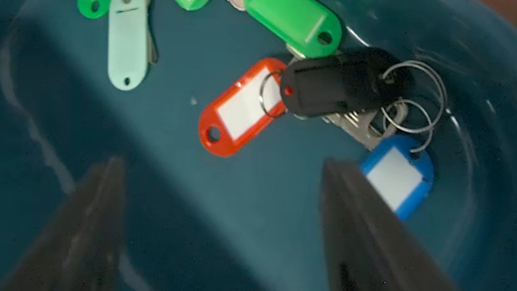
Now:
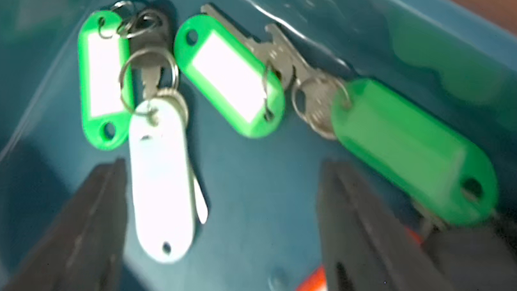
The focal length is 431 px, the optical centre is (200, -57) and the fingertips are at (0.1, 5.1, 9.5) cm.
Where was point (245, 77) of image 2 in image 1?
out of view
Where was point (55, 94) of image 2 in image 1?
out of view
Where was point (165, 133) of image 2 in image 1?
[134, 8]
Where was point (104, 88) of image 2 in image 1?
out of view
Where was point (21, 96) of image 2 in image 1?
out of view
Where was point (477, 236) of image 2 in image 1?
[322, 62]
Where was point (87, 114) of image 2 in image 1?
out of view
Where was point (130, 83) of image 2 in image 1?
out of view
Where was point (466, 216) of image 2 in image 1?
[318, 53]
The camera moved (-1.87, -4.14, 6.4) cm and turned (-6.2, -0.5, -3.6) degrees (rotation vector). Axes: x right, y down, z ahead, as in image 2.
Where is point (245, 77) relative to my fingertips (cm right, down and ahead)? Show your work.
Same point in image 1: out of view, so can't triangulate
Depth by eye ≈ 15.0 cm
Right of the camera ≈ 1.6 cm
Down from the camera ≈ 4.4 cm
From the fingertips = (right, down, depth) − fingertips = (1.6, 4.4, 15.0) − (0.1, 5.1, 9.5) = (1.5, -0.7, 5.5) cm
Would the fingertips close on that exact spot? no
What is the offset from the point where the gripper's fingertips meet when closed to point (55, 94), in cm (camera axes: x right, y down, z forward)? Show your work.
Same point in image 1: out of view, so can't triangulate
Depth by eye ≈ 17.1 cm
Right of the camera ≈ -5.8 cm
Down from the camera ≈ 5.6 cm
From the fingertips = (right, down, depth) − fingertips = (-5.8, 5.6, 17.1) − (0.1, 5.1, 9.5) = (-5.9, 0.5, 7.6) cm
Would the fingertips close on that exact spot? no
